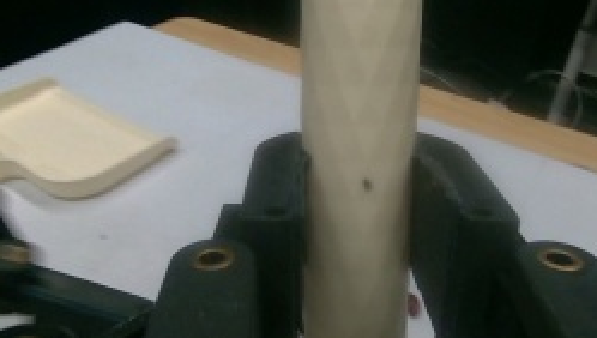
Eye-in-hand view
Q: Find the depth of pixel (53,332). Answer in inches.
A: Approximately 2.5 in.
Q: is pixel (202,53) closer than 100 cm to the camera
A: Yes.
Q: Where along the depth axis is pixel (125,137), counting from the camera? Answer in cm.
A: That's 44.2 cm.
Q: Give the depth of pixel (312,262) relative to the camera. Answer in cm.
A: Around 9.8 cm.
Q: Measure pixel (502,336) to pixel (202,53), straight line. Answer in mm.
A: Around 548 mm.
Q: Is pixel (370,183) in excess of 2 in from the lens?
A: Yes.
